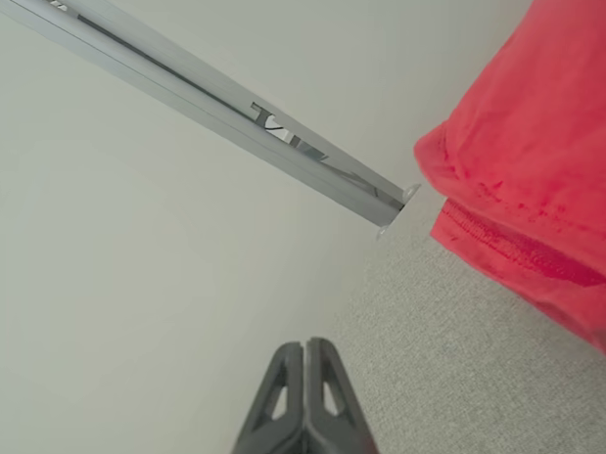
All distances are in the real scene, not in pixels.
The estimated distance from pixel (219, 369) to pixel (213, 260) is 237 mm.
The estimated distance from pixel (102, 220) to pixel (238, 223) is 214 mm.
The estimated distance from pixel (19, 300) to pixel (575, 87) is 901 mm.
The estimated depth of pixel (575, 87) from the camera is 174 mm.
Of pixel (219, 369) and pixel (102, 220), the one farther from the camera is pixel (219, 369).
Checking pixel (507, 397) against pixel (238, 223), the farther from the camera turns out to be pixel (238, 223).
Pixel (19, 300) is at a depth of 832 mm.
